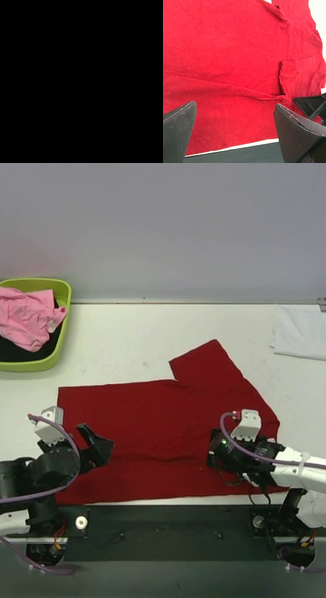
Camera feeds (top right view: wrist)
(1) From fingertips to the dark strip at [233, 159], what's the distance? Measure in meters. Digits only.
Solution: 0.208
